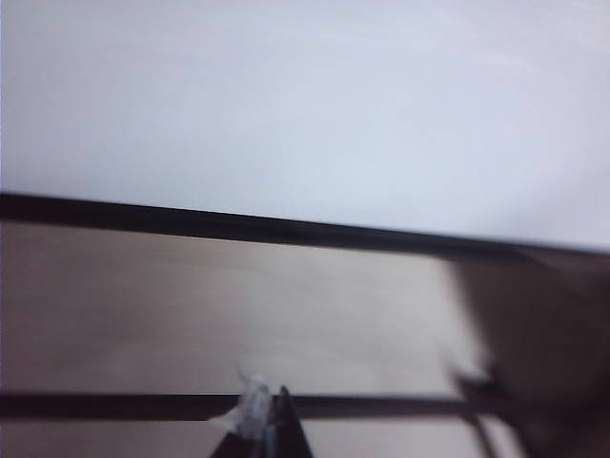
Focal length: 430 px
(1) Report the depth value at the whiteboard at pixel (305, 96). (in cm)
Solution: Approximately 38.5 cm.
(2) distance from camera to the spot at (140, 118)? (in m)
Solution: Approximately 0.382 m.
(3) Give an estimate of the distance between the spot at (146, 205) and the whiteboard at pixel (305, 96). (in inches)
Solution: Approximately 7.7 in.
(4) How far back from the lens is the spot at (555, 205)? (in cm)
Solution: Approximately 50.1 cm.
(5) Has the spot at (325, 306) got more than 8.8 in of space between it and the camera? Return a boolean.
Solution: True
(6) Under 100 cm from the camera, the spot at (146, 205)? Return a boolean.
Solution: True
